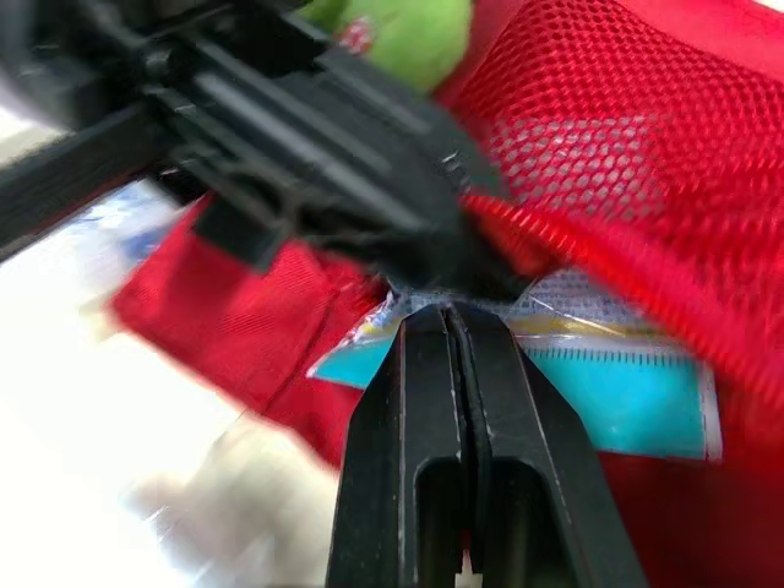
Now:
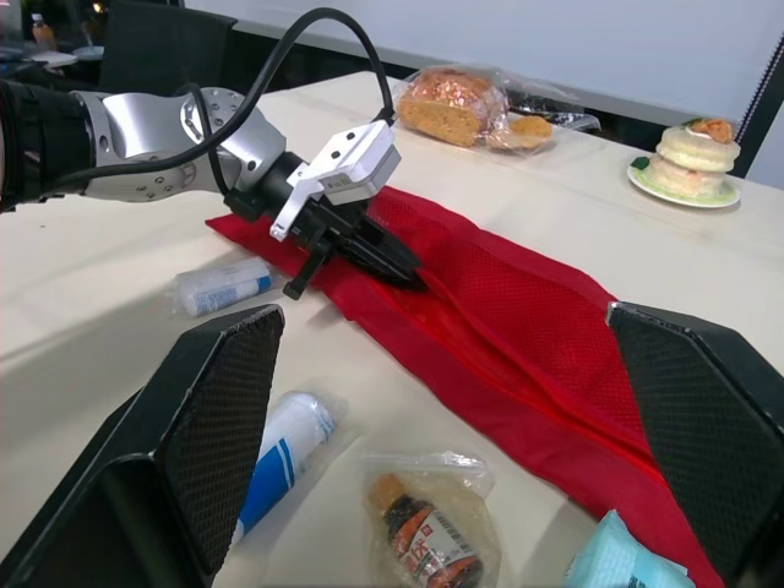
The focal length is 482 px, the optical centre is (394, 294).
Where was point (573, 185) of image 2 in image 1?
out of view
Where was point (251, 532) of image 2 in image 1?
out of view
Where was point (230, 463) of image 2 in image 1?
on the gripper
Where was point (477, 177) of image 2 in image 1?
out of view
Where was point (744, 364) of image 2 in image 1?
on the gripper
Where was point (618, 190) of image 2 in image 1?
out of view
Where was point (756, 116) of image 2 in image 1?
out of view
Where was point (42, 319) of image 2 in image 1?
out of view
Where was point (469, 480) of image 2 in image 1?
out of view
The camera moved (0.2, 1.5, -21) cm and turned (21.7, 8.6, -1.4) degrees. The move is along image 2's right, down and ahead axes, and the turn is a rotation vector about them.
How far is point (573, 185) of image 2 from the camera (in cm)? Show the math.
Same point in image 1: out of view, so can't triangulate
Estimated depth: about 55.7 cm
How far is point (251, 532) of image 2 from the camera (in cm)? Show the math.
Same point in image 1: out of view, so can't triangulate
Estimated depth: about 22.4 cm
